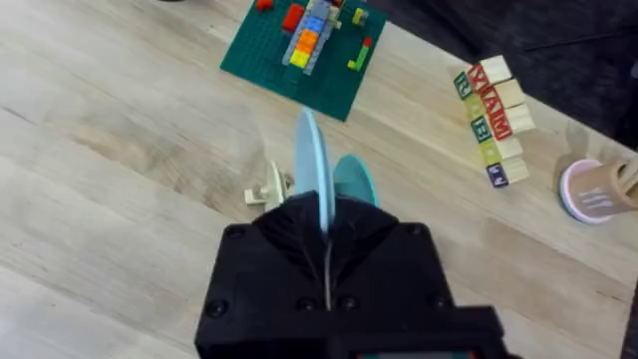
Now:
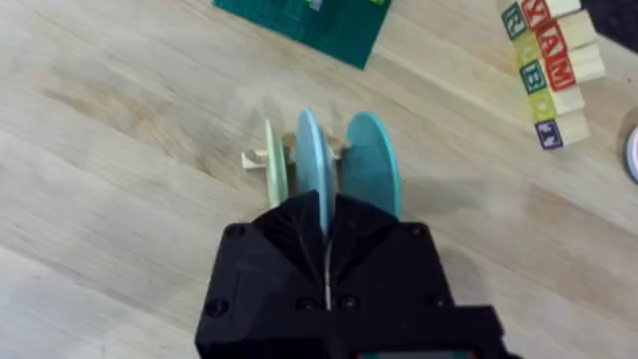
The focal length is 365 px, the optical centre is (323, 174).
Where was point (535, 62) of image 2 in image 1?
[482, 117]
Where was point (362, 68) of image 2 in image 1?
[344, 121]
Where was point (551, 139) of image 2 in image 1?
[499, 179]
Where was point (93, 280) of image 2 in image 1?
[105, 307]
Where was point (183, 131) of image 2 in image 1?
[193, 172]
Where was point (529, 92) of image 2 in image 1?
[479, 141]
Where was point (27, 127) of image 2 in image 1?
[54, 168]
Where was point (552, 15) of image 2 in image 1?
[491, 82]
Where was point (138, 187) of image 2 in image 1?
[151, 221]
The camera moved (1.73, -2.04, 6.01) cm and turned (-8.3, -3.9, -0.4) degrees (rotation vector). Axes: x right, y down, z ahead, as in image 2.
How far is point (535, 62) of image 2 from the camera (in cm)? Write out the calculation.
Same point in image 1: (482, 117)
Lens distortion: small
Corrected for the turn = (482, 117) rotated by (8.3, 3.9, 0.4) degrees = (519, 60)
Shift in x = 519 - 535 = -16 px
Pixels from centre = 519 - 323 = 196 px
Depth = (focal length * move right - pixels from centre * move ahead) / shift = (365 * 1.73 - 196 * 6.01) / (-16) = (631.45 - 1177.96) / (-16) = -546.51 / (-16) = 34.2 cm
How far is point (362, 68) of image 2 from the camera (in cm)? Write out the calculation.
Same point in image 1: (344, 121)
Lens distortion: small
Corrected for the turn = (344, 121) rotated by (8.3, 3.9, 0.4) degrees = (371, 65)
Shift in x = 371 - 362 = 9 px, too small to triangulate
Estimated depth ≈ 36.0 cm
